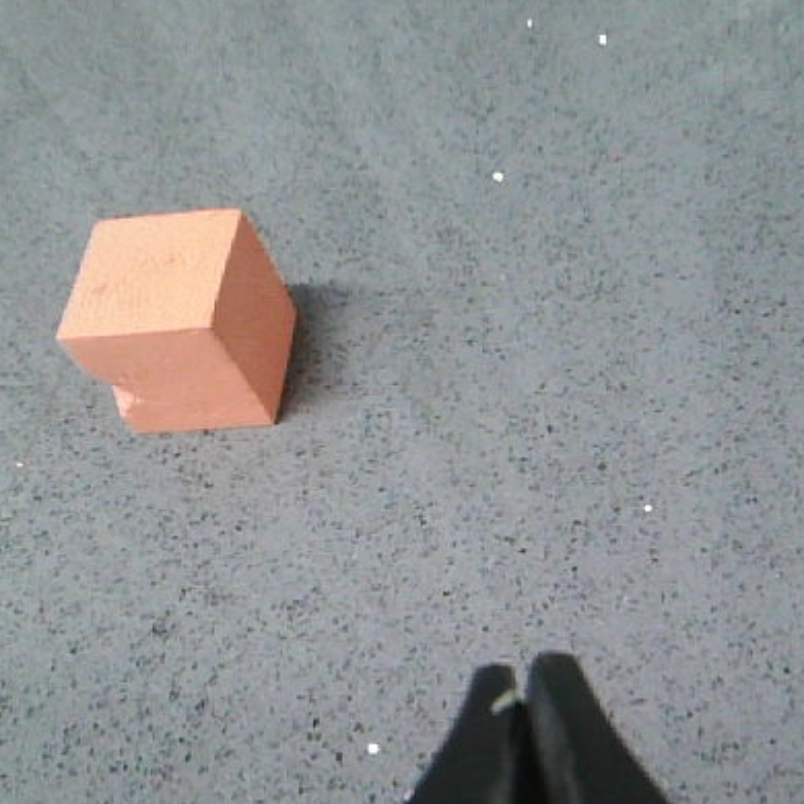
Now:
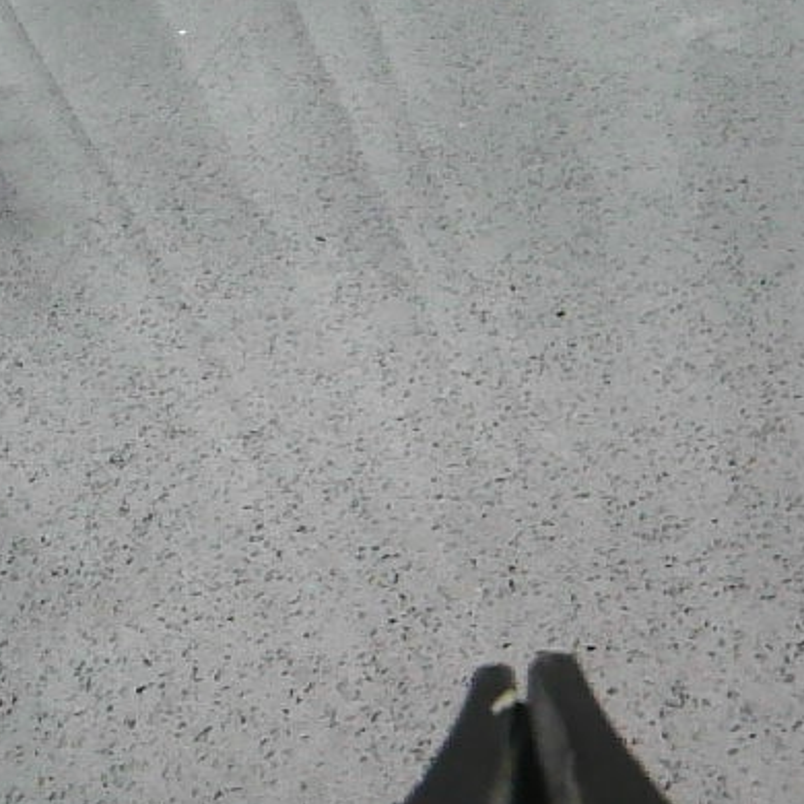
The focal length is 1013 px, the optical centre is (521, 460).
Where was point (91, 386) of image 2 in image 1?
[120, 533]
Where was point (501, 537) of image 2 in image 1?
hidden
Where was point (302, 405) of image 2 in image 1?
[344, 571]
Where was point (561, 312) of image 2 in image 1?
[603, 467]
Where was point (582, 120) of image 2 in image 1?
[608, 204]
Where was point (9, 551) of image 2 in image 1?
[63, 743]
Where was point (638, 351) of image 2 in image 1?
[684, 523]
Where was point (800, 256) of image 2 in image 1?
out of view
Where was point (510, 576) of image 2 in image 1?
hidden
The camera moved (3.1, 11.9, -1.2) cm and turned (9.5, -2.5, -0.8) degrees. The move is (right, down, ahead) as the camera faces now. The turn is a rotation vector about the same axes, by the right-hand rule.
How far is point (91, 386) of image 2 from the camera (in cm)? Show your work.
Match in image 1: (120, 533)
Lens distortion: small
With the camera's turn undone = (120, 533) rotated by (-9.5, 2.5, 0.8) degrees = (159, 697)
Disparity in y = 697 − 386 = 311 px
Pixels from centre = 697 − 460 = 237 px
Depth = (focal length × move down − pixels from centre × move ahead) / disparity = (1013 × 11.9 − 237 × (-1.2)) / 311 = (12054.7 − (-284.4)) / 311 = 12339.1 / 311 = 39.7 cm
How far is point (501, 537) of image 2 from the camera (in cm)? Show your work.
Match in image 1: hidden, so can't triangulate
Depth ≈ 31.0 cm
